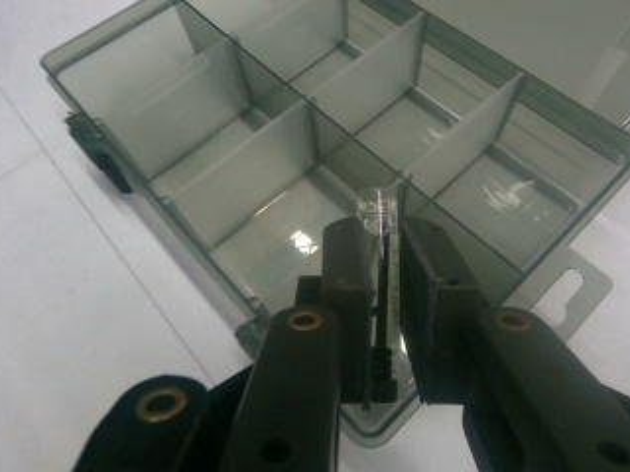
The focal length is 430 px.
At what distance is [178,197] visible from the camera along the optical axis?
0.475 feet

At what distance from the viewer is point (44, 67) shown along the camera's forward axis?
0.179 m

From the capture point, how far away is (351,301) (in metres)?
0.073

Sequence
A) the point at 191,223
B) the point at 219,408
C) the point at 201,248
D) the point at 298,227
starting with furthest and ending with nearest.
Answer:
1. the point at 298,227
2. the point at 191,223
3. the point at 201,248
4. the point at 219,408

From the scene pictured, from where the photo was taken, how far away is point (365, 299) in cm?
7.3

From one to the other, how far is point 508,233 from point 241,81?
13.3 centimetres

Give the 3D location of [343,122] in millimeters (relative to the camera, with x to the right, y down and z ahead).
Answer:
(13, -49, 183)

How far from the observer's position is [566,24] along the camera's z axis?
0.701 feet

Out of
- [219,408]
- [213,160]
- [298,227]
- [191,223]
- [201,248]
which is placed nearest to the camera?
[219,408]

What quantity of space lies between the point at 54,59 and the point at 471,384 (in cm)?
19.9

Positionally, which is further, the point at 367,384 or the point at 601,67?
the point at 601,67

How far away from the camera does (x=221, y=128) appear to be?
20.6 cm

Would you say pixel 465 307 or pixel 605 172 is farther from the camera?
pixel 605 172

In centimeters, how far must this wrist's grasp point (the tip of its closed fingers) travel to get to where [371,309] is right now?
3.8

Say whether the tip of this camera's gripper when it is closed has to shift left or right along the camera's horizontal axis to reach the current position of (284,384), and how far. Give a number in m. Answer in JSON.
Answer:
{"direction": "left", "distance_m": 0.019}

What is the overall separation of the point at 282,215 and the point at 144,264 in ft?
0.200

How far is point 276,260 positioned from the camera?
17.6 centimetres

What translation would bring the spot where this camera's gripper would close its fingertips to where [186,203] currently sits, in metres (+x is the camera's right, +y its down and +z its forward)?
(-0.059, -0.018, 0.038)

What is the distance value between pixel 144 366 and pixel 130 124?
9.3cm

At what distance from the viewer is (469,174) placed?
0.597ft

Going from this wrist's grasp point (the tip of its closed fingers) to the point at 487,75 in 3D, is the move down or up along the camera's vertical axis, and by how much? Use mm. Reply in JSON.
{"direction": "up", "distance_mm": 72}

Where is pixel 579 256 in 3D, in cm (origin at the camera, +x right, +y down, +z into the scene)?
(8.2, 0.6, 12.7)

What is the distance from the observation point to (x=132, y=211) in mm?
195

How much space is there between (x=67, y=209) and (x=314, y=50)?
139 millimetres

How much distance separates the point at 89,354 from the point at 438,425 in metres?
0.133

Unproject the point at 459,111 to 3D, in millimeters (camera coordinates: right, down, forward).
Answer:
(68, -59, 198)

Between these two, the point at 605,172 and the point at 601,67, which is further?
the point at 601,67
